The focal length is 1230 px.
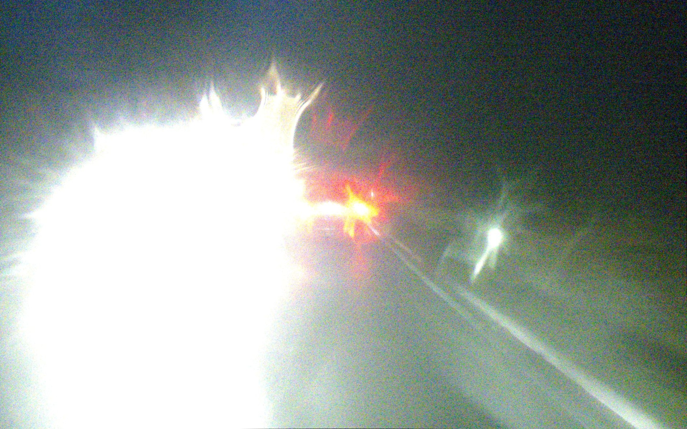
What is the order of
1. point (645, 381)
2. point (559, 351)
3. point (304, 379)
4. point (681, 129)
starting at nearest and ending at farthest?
point (645, 381)
point (304, 379)
point (559, 351)
point (681, 129)

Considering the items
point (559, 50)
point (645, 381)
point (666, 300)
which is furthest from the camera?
point (559, 50)

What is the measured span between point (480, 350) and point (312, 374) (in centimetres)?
191

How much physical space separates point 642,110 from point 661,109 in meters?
2.27

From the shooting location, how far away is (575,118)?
35551 mm

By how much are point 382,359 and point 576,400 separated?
7.70ft

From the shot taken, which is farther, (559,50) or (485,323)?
(559,50)

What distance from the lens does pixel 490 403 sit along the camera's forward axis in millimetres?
8524

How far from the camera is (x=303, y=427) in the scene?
7.51 m

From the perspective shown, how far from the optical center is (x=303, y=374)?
9.72 m

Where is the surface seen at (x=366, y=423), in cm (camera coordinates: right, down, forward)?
(16, 134, 773)

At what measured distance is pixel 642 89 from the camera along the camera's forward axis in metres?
27.3

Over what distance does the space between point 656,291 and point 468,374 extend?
704 cm

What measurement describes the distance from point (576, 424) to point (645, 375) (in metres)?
1.22

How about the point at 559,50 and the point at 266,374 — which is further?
the point at 559,50

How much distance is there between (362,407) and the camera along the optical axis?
8341 mm

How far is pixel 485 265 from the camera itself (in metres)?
19.1

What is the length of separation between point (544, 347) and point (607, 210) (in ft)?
65.0

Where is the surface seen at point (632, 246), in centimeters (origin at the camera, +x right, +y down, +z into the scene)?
(548, 68, 2308)

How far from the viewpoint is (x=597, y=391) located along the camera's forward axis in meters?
8.95

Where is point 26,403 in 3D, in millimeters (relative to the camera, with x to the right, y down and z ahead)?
(-2154, 1312, 8387)

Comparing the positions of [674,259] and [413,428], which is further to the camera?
[674,259]

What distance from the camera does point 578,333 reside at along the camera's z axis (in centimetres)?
1107
